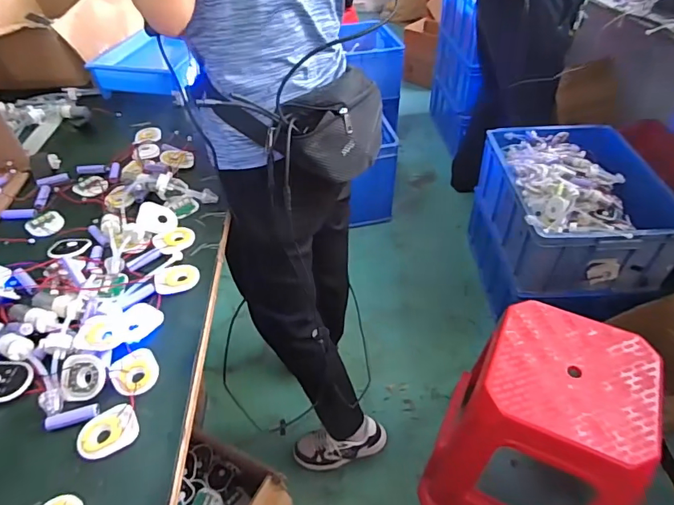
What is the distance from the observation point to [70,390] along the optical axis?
504mm

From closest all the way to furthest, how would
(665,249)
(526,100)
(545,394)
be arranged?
(545,394)
(665,249)
(526,100)

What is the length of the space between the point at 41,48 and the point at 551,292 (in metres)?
1.316

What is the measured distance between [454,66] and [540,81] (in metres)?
0.611

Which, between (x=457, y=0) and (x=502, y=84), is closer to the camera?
(x=502, y=84)

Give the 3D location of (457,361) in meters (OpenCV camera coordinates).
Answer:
(0.340, 0.308, 1.279)

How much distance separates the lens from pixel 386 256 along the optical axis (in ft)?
5.343

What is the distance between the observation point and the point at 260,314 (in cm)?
90.3

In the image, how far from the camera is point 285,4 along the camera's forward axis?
1.982ft

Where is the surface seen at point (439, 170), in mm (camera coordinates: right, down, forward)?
(442, -354, 1947)

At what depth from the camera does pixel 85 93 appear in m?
1.055

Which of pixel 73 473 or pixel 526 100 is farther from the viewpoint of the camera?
pixel 526 100

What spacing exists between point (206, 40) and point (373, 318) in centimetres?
107.7

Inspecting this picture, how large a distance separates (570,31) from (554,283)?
0.717 meters

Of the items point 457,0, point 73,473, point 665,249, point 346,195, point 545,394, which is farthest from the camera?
point 457,0

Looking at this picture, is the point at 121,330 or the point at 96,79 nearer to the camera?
the point at 121,330

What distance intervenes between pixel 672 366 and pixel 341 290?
0.814 m

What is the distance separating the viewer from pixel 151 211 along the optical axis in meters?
0.698

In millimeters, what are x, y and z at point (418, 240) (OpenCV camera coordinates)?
(293, -44, 1635)

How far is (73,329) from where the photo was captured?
559 millimetres

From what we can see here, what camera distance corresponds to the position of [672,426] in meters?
1.091

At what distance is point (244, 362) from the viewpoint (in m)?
1.381

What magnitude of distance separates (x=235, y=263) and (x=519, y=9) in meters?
1.040
